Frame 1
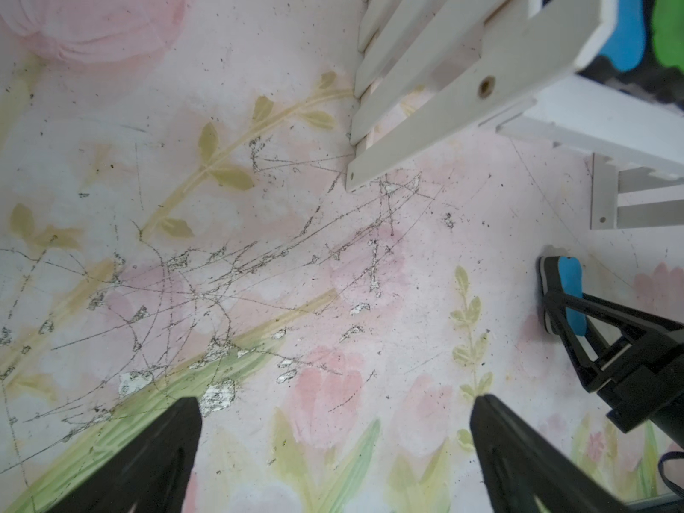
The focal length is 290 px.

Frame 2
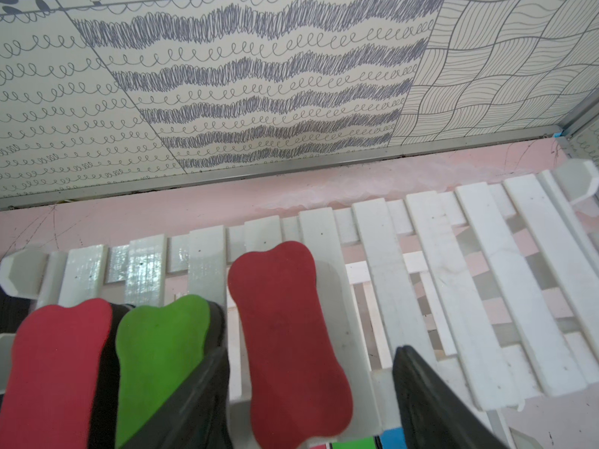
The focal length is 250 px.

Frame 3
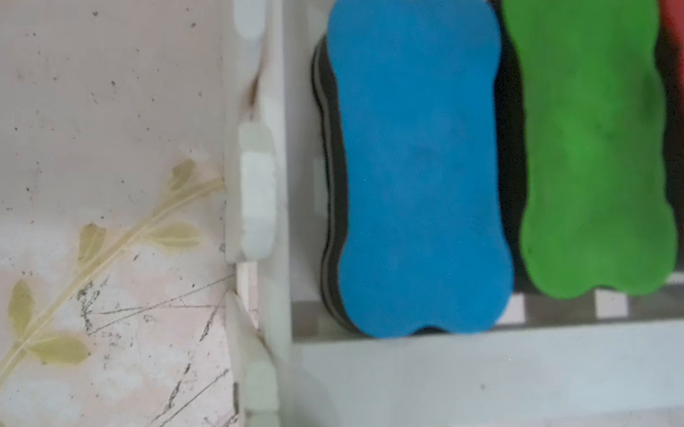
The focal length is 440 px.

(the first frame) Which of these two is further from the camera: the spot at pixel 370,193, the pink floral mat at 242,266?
The spot at pixel 370,193.
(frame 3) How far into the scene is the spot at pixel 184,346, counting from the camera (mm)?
About 220 mm.
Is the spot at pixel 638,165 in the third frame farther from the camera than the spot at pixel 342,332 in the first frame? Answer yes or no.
No.
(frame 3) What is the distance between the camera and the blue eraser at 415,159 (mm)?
About 97 mm.
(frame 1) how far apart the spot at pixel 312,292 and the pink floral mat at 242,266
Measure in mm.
About 55 mm.
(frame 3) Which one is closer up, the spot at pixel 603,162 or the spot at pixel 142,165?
The spot at pixel 603,162.
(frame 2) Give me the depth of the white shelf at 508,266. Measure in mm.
About 125 mm.
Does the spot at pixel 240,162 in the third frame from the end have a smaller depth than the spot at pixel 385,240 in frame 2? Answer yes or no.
No.
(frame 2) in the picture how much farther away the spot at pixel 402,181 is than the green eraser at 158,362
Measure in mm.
About 367 mm.
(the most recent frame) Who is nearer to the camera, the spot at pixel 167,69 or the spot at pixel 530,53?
The spot at pixel 530,53.
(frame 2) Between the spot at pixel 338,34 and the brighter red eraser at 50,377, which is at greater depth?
The spot at pixel 338,34.
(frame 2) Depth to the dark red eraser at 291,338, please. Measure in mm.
About 101 mm.
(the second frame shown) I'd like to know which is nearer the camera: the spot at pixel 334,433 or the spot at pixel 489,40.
The spot at pixel 334,433.
